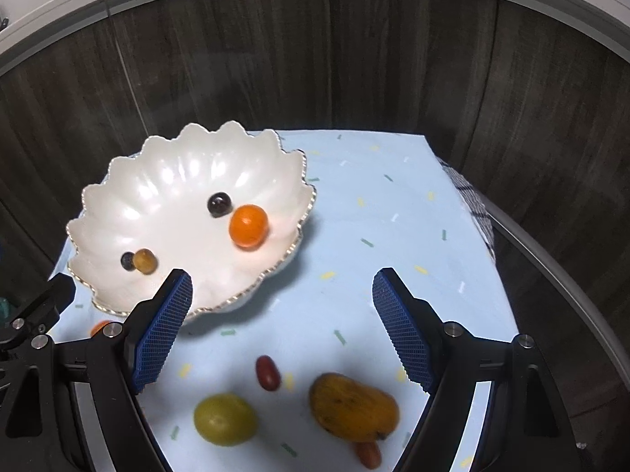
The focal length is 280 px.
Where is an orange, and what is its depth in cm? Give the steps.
Location: (248, 224)
Edge pixels: (244, 248), (253, 205)
Size in the image = √((253 − 244)² + (248 − 205)²) = 44 px
Real size ≈ 4.6 cm
Depth = focal length × real size / size in the image = 280 × 4.6 / 44 = 29.3 cm
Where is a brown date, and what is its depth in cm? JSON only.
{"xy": [268, 376], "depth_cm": 19.4}
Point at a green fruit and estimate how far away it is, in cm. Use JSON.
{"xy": [225, 420], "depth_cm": 14.8}
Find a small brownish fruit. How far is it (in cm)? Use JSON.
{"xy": [355, 411], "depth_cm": 15.0}
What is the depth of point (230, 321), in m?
0.247
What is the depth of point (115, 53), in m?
0.387
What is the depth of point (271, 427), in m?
0.170
